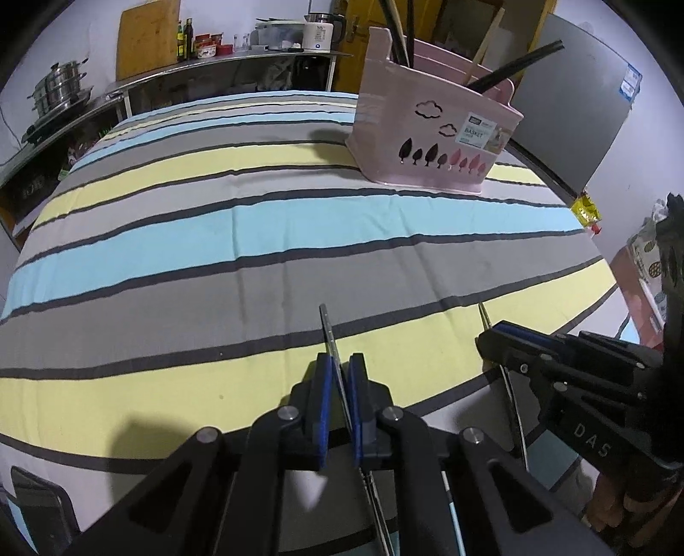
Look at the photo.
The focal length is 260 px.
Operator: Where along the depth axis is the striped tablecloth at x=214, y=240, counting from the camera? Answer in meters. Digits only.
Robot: 0.149
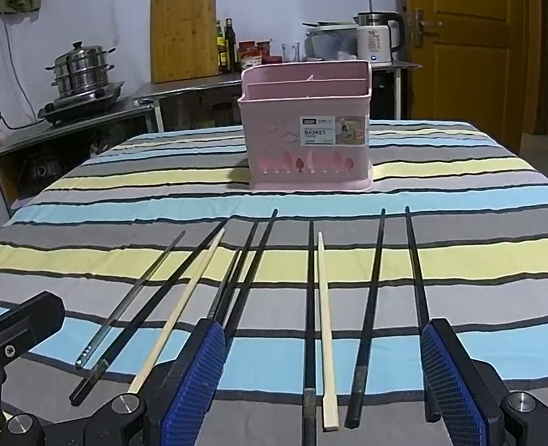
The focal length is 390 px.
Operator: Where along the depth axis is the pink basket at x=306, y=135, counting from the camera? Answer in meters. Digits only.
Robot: 0.410
